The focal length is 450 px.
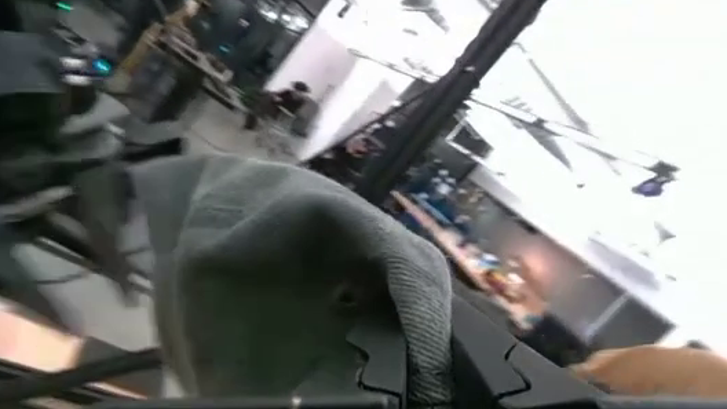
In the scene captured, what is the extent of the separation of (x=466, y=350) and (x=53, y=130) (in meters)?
0.26

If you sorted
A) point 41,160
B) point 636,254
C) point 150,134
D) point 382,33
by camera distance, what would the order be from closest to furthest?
point 41,160, point 150,134, point 636,254, point 382,33

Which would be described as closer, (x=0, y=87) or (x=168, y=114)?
(x=0, y=87)

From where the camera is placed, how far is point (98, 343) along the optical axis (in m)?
0.71

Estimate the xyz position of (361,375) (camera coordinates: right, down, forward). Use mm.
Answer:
(0, 24, 63)

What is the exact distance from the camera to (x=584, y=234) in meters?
4.62

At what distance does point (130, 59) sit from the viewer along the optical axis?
3.21 m

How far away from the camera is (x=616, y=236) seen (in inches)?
177.02

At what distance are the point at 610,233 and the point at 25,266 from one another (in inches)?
200.31

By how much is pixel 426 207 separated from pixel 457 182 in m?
0.52

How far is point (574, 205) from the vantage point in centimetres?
471.8

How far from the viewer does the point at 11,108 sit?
0.22 m

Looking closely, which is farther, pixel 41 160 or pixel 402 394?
pixel 41 160

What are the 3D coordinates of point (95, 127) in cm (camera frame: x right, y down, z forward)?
(-15.5, -4.4, 26.1)

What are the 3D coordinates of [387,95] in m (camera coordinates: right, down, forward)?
(0.312, -1.394, 5.805)

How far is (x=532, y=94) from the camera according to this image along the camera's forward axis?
461.0 cm

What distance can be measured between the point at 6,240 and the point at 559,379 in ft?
0.86

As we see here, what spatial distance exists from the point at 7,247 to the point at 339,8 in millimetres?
5587

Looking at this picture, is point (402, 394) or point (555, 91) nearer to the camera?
point (402, 394)

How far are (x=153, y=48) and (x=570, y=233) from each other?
4.21 metres

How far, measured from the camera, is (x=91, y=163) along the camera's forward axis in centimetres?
25.5

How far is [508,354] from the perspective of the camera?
0.226 ft

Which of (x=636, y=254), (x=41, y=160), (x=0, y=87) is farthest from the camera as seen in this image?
(x=636, y=254)
